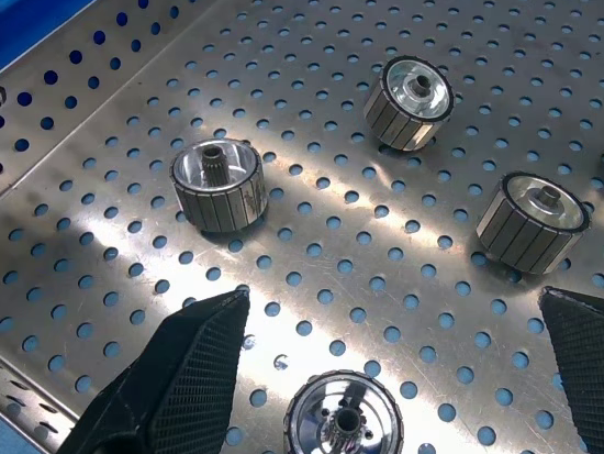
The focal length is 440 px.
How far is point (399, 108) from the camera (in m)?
0.198
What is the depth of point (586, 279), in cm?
19.4
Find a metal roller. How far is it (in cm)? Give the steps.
Pixel: (533, 221)
Edge pixels: (490, 203), (573, 245)
Span in pixels = sqrt((573 - 490)^2 + (245 - 203)^2) = 93 px
Actual span: about 3.6 cm
Depth = focal length * actual span / span in pixels = 440 * 3.6 / 93 = 17.0 cm
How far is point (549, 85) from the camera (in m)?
0.246
